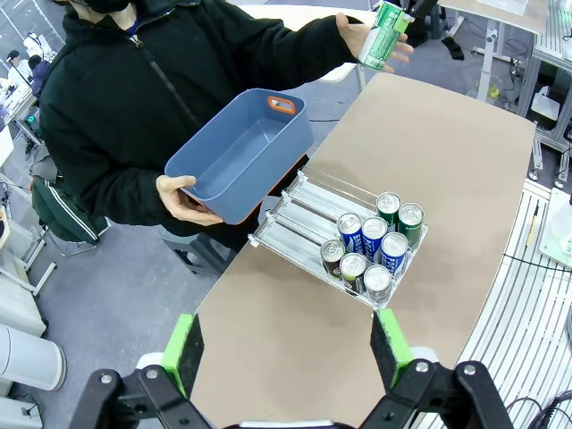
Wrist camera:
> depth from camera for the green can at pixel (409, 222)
It's about 60.5 centimetres away.
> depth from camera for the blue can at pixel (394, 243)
It's about 59.2 centimetres away.
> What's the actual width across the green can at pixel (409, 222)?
About 4.8 centimetres across.
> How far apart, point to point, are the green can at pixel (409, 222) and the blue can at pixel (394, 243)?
Just about 5.5 centimetres.
